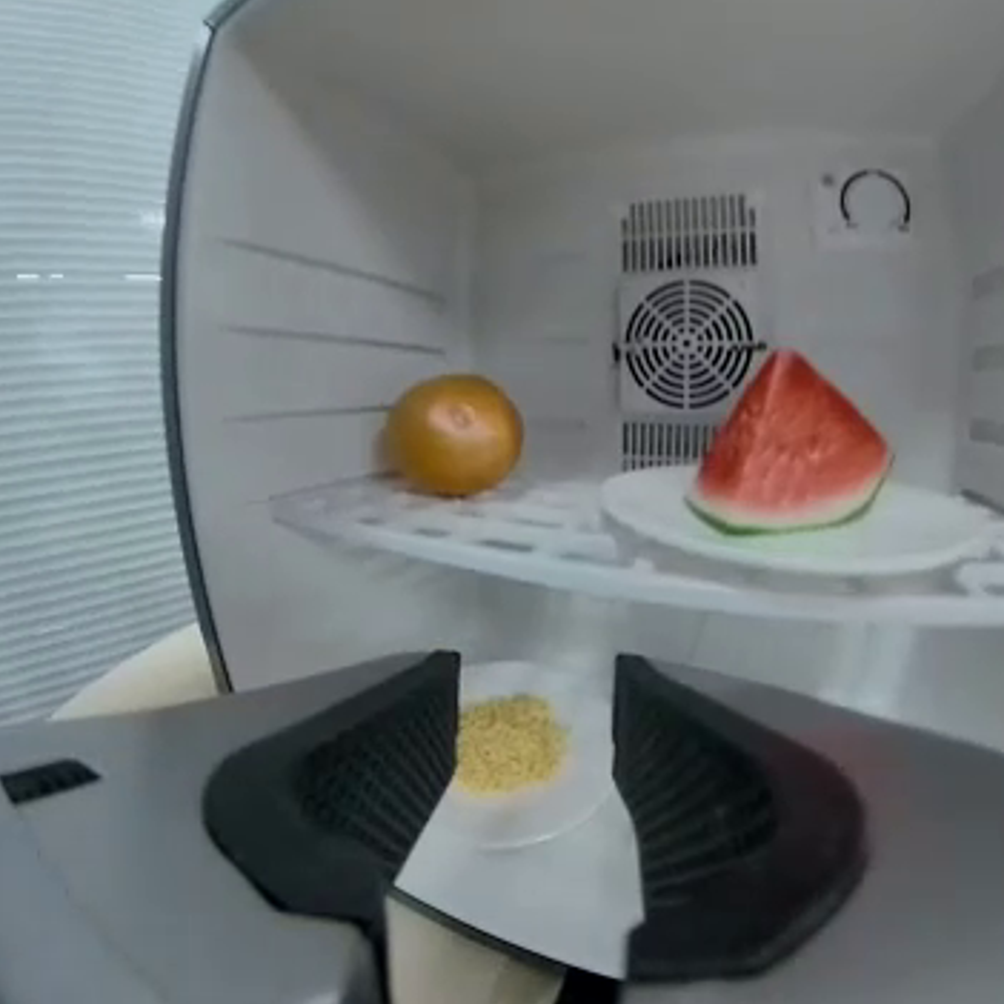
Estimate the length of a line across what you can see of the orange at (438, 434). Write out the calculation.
Physical size ≈ 7.4 cm
Opposite edges: (381, 434), (524, 434)
Size in the image = 524 - 381 = 143 px
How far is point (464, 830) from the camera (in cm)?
18.9
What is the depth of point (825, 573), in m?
0.113
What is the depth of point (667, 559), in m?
0.137
